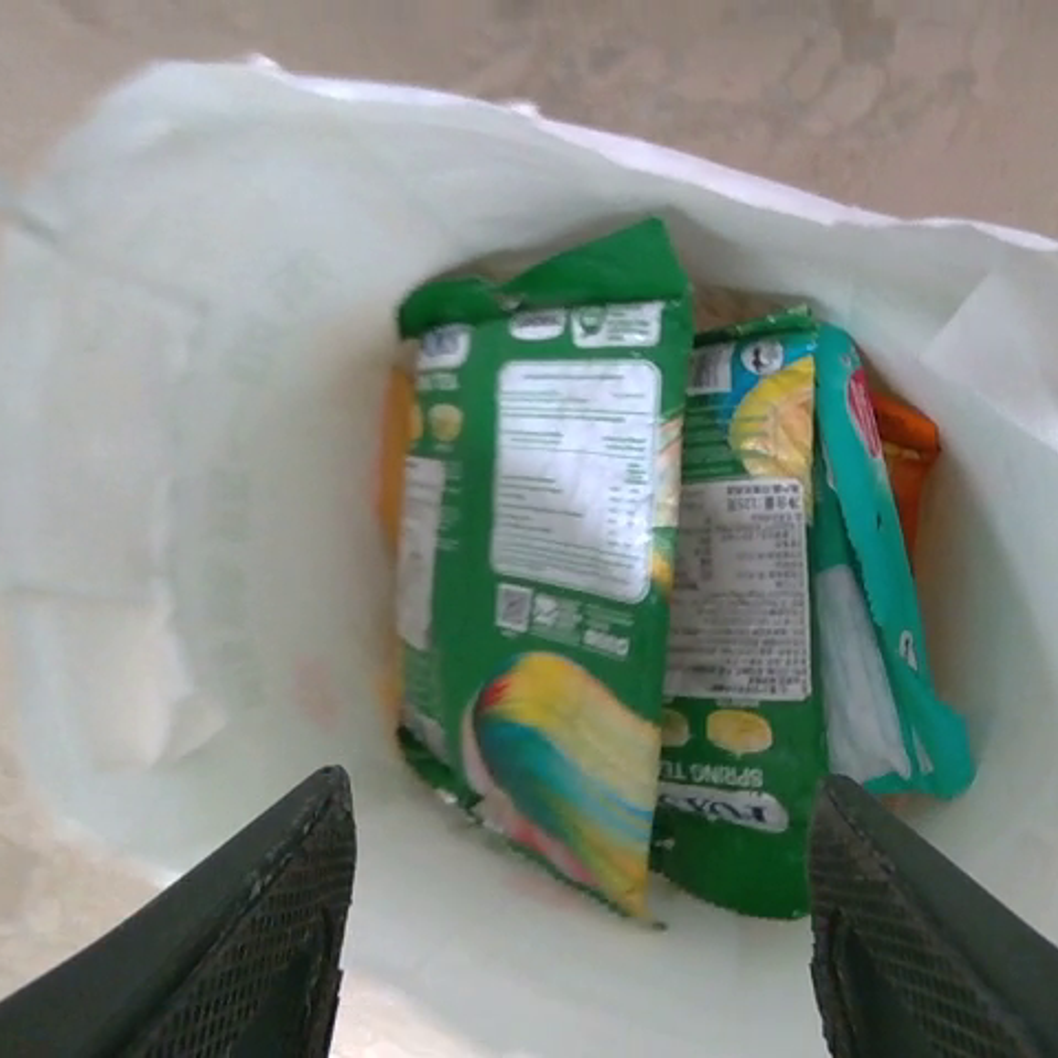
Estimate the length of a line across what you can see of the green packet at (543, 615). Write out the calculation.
Real size ≈ 16.2 cm
Endpoints: (541, 859), (546, 260)
Apparent size = √((546 − 541)² + (859 − 260)²) = 599 px
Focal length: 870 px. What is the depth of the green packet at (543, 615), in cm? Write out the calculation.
Depth = focal length × real size ÷ apparent size = 870 × 16.2 ÷ 599 = 23.5 cm
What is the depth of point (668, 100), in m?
0.424
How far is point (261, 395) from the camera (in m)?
0.249
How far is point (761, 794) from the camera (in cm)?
23.1
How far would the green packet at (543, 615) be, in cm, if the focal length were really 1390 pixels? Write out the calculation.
Depth = focal length × real size ÷ apparent size = 1390 × 16.2 ÷ 599 = 37.6 cm
